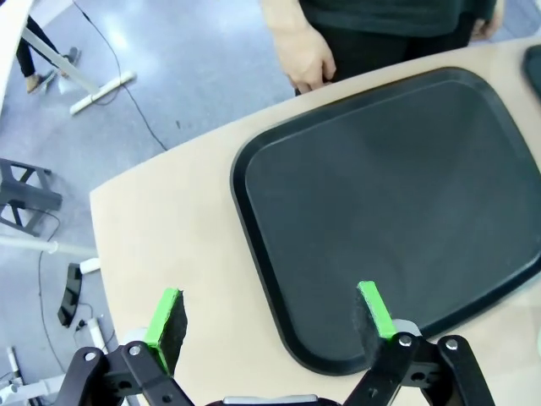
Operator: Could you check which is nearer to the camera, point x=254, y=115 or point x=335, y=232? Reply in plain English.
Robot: Point x=335, y=232 is closest.
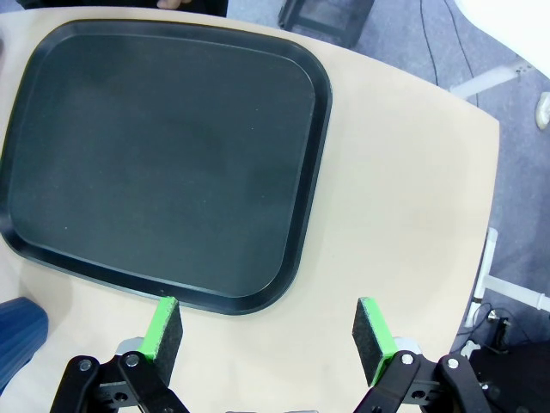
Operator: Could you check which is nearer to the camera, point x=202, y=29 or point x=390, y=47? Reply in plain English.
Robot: Point x=202, y=29 is closest.
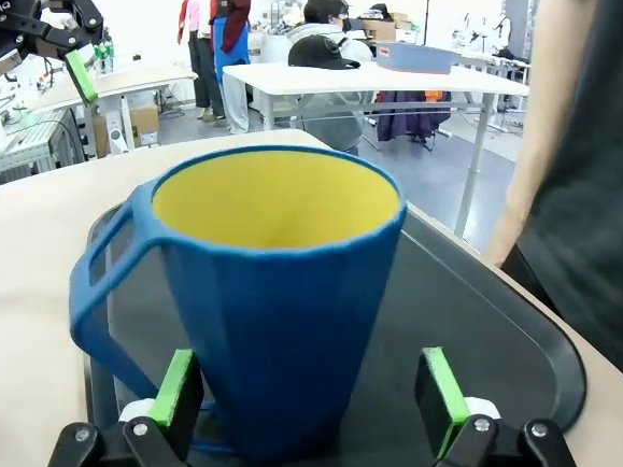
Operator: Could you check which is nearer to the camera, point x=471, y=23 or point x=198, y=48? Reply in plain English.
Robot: Point x=198, y=48 is closest.
